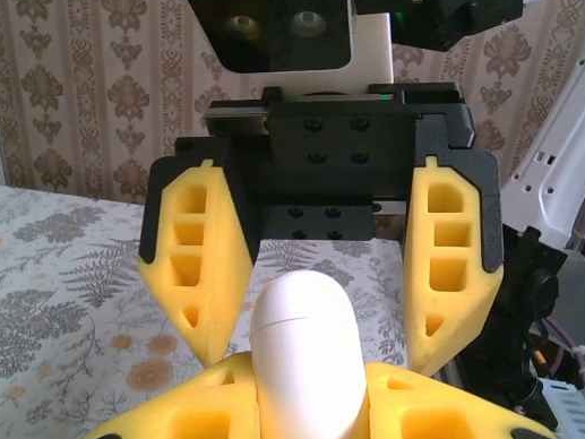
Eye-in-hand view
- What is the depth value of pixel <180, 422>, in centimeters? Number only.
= 7.0
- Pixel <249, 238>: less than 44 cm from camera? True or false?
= True.
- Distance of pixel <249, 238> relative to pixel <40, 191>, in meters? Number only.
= 0.678
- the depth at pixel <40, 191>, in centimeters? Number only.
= 73.0
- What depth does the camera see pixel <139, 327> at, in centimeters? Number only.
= 45.3
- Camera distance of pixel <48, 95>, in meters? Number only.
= 0.720
